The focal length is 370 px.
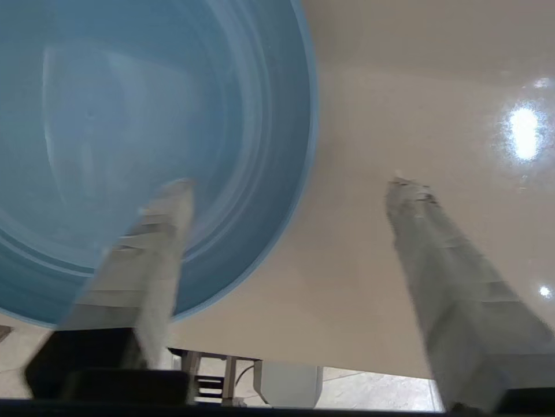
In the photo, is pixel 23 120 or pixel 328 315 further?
pixel 328 315

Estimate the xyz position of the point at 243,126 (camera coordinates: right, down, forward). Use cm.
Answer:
(-1.6, -3.8, 17.2)

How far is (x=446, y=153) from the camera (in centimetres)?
18.1

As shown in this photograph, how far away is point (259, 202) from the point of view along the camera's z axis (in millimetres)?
170

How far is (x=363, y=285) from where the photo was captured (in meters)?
0.201

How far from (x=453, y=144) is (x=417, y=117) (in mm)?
22

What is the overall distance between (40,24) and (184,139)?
0.079 meters

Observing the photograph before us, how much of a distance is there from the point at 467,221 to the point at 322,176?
7.8 centimetres

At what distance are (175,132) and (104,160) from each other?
3.8cm

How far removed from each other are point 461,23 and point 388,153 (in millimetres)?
62

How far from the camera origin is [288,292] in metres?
0.201

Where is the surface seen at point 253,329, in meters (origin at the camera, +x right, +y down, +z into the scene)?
(-0.013, 0.067, 0.207)

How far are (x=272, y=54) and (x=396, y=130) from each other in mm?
68

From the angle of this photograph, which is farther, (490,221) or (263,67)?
(490,221)

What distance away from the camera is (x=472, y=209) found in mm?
190

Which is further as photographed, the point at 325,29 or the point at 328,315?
the point at 328,315

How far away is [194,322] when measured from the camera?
204 mm

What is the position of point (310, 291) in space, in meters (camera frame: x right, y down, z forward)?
(0.018, 0.044, 0.201)

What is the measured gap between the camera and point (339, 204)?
0.615 feet

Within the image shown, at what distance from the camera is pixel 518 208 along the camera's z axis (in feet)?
0.624

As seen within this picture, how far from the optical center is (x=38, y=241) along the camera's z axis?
18.7 centimetres
